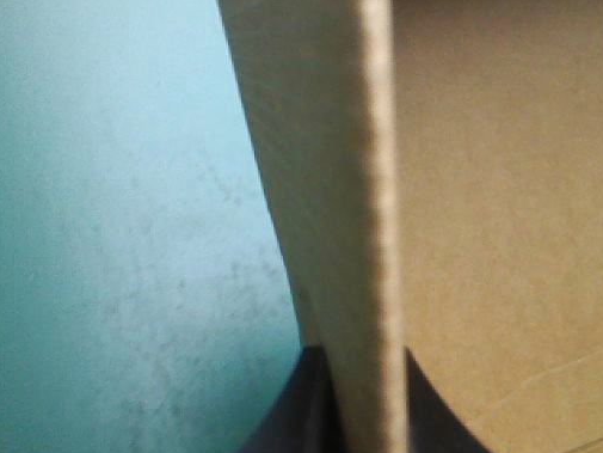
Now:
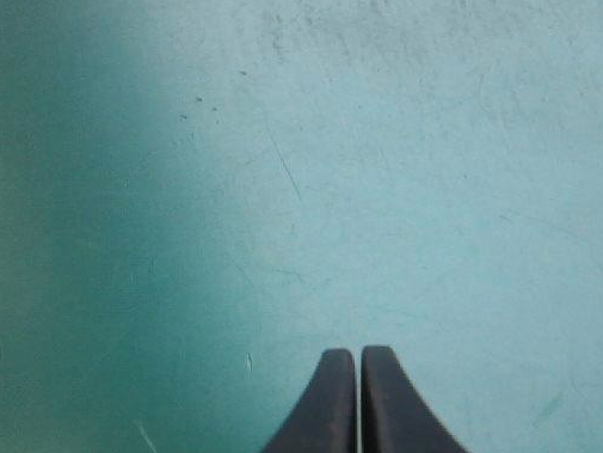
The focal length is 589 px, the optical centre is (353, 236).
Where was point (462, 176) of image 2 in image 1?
out of view
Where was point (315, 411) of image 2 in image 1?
on the gripper
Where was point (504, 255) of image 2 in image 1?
out of view
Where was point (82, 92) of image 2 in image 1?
out of view
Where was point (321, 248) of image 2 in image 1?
out of view
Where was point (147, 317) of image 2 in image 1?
out of view
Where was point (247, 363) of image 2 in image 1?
out of view
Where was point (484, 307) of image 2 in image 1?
out of view
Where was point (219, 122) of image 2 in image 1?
out of view
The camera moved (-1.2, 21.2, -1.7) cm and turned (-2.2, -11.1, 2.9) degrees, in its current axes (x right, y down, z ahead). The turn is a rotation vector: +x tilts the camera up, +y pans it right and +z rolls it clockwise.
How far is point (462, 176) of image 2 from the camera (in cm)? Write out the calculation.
In image 1: out of view, so can't triangulate
Depth ≈ 32.1 cm
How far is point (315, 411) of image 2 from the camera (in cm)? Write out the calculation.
In image 1: it moves with the camera, so can't triangulate
Depth ≈ 9.0 cm
